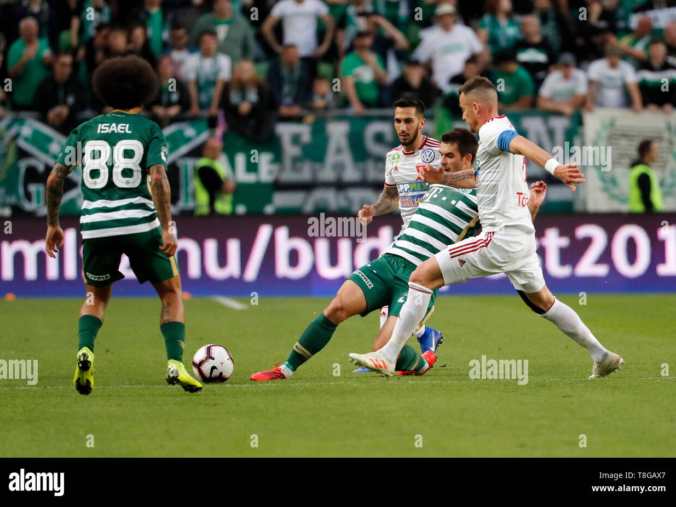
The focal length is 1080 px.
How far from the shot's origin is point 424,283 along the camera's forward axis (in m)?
6.94

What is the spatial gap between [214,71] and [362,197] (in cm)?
310

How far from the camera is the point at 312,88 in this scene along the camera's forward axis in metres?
17.0

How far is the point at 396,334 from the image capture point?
7.00m

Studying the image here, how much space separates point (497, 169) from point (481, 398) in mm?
1467

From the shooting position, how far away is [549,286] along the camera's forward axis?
1471 centimetres

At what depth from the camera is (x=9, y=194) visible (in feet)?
51.9

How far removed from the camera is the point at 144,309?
13.5m

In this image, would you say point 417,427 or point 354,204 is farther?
point 354,204

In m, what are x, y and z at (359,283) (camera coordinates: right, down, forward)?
(0.15, 0.21, 7.45)

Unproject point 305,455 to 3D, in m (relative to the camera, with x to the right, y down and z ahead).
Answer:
(-0.15, 0.92, 4.93)

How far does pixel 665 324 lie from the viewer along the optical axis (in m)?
11.2

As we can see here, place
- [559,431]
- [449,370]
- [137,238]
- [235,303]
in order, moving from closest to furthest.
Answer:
[559,431]
[137,238]
[449,370]
[235,303]

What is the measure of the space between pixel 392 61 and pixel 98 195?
37.9ft

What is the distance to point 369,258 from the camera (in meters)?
14.6

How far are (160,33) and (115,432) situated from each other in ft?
42.5

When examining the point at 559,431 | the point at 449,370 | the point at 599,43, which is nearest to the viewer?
the point at 559,431

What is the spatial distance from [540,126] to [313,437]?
1176cm

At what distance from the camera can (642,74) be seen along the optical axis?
57.0ft

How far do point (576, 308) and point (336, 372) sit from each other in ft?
19.4

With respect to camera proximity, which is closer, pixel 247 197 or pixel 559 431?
pixel 559 431

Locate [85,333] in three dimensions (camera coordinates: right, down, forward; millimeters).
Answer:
(-1590, 501, 6811)

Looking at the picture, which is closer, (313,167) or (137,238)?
(137,238)
